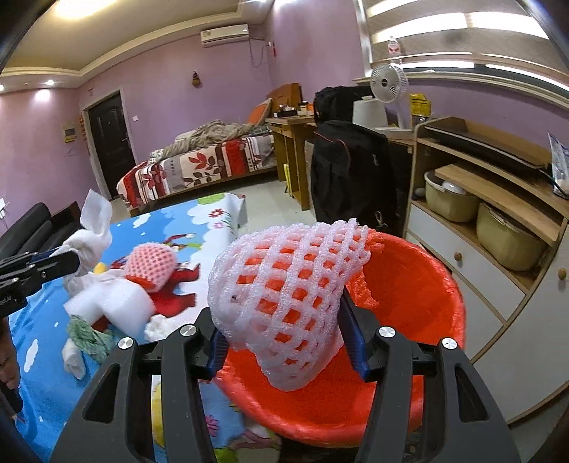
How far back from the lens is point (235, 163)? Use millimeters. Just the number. 2214
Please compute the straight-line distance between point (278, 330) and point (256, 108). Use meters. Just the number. 3.627
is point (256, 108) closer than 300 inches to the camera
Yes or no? Yes
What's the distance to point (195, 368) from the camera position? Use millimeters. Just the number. 62
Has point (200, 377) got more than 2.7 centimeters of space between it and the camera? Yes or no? Yes
